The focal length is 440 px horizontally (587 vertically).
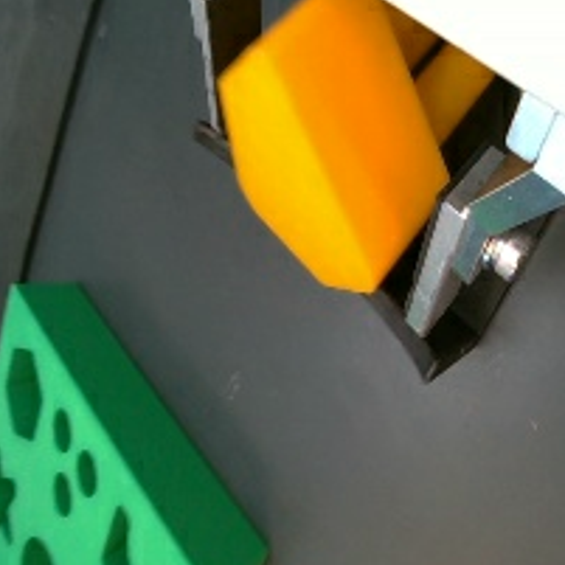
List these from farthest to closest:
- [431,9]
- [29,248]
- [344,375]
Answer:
1. [29,248]
2. [344,375]
3. [431,9]

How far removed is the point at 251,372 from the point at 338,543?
0.086m

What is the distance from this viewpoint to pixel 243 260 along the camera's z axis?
0.266m

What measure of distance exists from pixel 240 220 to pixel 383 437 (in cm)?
12.5

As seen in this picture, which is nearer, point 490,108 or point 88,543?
point 490,108

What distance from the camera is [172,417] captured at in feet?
0.989

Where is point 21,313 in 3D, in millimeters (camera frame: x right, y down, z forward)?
(-187, 17, 317)

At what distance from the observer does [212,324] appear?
0.281m

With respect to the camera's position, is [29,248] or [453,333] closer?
[453,333]

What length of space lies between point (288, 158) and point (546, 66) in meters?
0.076

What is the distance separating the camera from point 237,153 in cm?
15.6

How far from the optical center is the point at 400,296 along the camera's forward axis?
155 mm

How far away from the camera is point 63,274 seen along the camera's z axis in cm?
37.6

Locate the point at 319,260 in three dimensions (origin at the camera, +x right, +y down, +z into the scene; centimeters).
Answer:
(1.3, -0.6, 15.1)

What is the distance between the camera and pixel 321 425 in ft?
0.777

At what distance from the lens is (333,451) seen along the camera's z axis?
0.233 meters

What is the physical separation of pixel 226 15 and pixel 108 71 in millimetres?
225

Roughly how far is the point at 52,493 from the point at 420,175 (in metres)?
0.286

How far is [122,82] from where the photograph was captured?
0.330 meters

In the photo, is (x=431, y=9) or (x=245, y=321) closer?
(x=431, y=9)

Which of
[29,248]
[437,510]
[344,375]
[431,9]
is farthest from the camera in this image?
[29,248]

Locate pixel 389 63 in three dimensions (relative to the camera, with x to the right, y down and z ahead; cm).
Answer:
(3.2, -4.9, 12.9)

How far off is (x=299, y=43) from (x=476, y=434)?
14.9 centimetres
